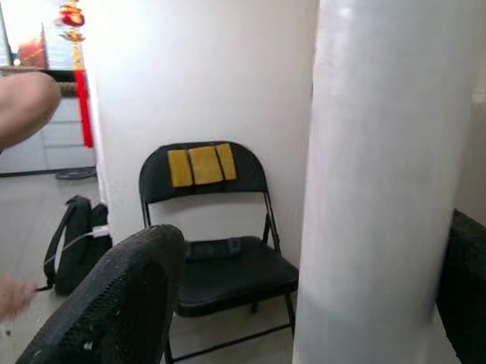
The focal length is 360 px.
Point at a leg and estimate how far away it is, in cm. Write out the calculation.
Position in the image: (387, 194)
Edges: (305, 185), (454, 199)
Size in the image = sqrt((454 - 305)^2 + (199 - 185)^2) = 150 px
Physical size ≈ 3.1 cm
Depth = focal length * physical size / size in the image = 360 * 3.1 / 150 = 7.4 cm
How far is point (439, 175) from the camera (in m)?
0.069
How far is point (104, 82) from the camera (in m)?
1.002
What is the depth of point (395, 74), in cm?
6.5
